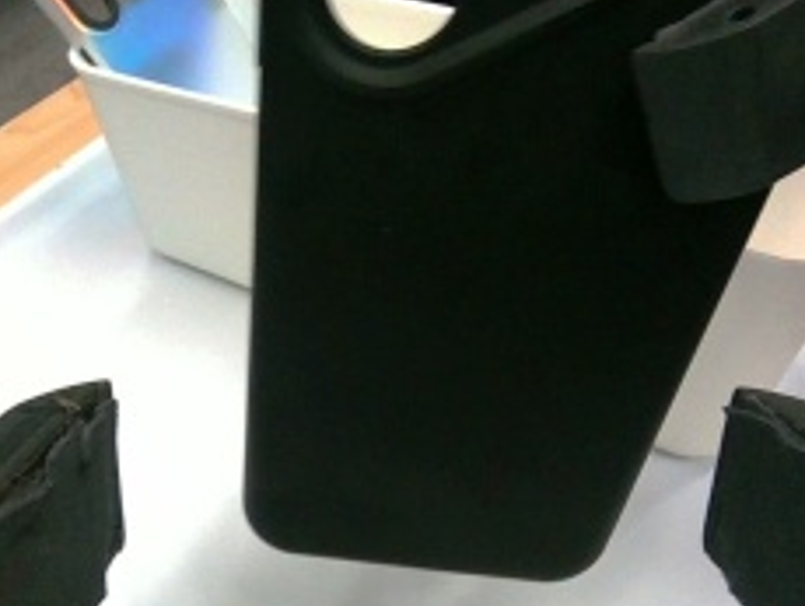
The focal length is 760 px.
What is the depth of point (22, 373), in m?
0.31
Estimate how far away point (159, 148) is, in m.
0.29
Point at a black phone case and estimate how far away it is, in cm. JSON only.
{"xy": [488, 271], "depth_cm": 12.0}
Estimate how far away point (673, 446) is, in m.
0.26
